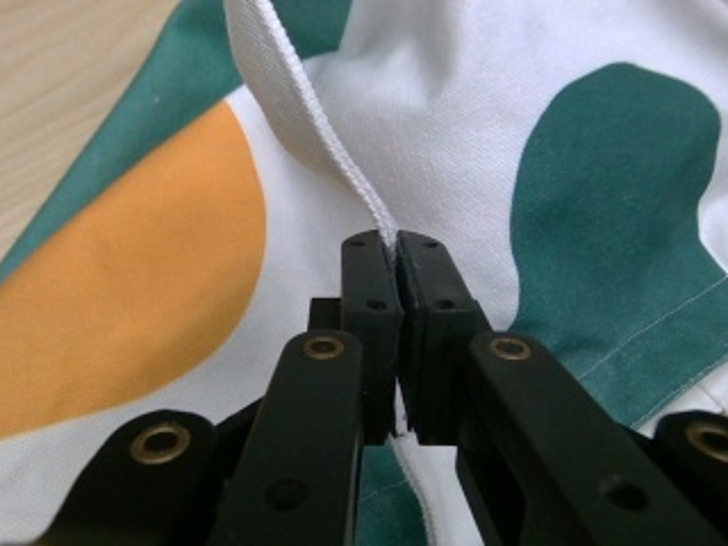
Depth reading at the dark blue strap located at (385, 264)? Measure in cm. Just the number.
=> Not in this picture
So how far is the point at (1, 205) from the point at (629, 296)? Measure in cm. Just the number.
=> 26
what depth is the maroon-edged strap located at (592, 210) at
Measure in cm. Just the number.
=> Can't see any maroon-edged strap
Can you see the strap? (Y/N)
=> Y
If you measured straight from the point at (219, 287) to the point at (174, 123) with a ruler, what would you get? Measure in cm. Just the number.
=> 6
